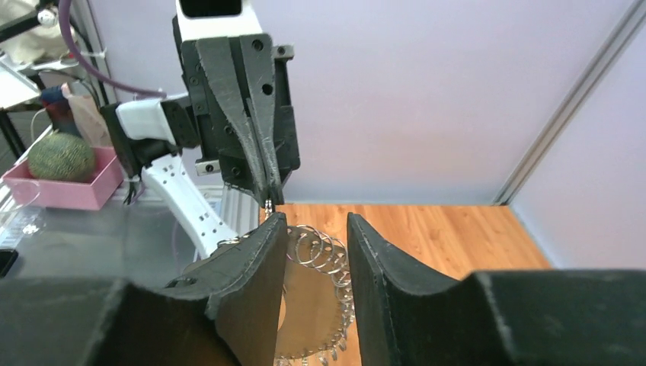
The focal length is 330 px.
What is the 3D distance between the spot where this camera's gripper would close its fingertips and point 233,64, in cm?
12.5

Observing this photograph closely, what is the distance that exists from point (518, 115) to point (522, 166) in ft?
0.578

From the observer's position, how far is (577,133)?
30.50 inches

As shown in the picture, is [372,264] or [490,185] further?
[490,185]

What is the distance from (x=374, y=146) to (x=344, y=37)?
275mm

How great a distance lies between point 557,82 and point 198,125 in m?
0.838

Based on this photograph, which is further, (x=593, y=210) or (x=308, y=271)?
(x=593, y=210)

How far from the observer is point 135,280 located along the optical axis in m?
0.622

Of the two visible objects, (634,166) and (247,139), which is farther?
(634,166)

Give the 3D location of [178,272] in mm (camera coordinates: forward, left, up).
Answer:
(646, 280, -181)

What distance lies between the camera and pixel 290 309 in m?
0.180

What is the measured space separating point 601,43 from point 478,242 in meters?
0.511

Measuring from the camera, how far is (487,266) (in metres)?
0.768

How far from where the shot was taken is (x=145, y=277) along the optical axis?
62.8 centimetres

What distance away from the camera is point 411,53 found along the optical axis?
667 mm

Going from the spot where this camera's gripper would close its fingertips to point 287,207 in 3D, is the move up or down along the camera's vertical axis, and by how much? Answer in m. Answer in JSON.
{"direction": "down", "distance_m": 0.047}

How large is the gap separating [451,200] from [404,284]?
972mm

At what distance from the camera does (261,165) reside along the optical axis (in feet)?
0.598

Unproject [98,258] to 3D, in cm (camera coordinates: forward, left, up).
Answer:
(64.3, 43.9, -15.3)

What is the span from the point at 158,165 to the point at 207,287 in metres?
0.529

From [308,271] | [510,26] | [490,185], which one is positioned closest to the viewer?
[308,271]

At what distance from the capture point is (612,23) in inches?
26.42

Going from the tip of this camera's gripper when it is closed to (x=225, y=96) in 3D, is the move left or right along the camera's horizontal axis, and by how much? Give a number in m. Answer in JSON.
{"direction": "left", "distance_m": 0.053}

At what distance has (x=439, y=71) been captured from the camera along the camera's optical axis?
0.699 m

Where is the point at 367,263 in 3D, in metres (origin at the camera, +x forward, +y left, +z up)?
(0.091, -0.013, -0.023)

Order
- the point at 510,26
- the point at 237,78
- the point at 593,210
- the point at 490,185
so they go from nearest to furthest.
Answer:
the point at 237,78 → the point at 510,26 → the point at 593,210 → the point at 490,185

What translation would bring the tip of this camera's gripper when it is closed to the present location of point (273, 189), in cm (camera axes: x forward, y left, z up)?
(2.7, 1.9, 1.3)
